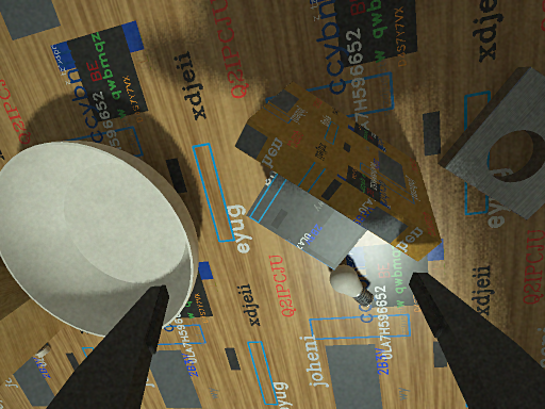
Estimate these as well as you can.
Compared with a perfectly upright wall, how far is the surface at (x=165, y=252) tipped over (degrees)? 90
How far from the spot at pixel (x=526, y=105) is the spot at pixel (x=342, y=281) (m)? 0.147
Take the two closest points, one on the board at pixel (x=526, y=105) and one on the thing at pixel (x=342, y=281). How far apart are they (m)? 0.089
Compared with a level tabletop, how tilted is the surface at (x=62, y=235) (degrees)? 42
